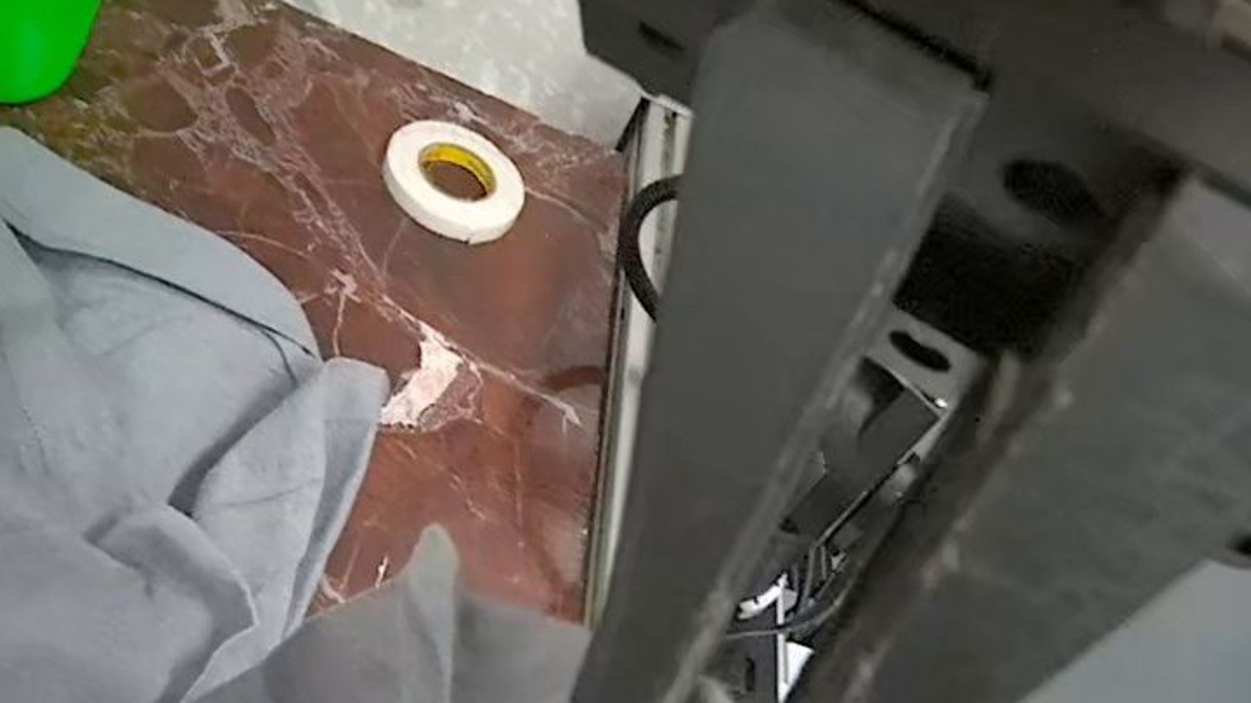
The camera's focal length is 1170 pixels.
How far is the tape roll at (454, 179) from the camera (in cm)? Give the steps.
Actual span: about 7.4 cm
Edges: (389, 145), (516, 218)
Span in pixels = sqrt((516 - 389)^2 + (218 - 145)^2) = 146 px
Distance = focal length * actual span / span in pixels = 1170 * 7.4 / 146 = 59.3 cm
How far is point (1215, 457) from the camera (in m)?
0.081
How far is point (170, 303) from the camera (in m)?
0.469
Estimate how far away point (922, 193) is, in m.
0.087
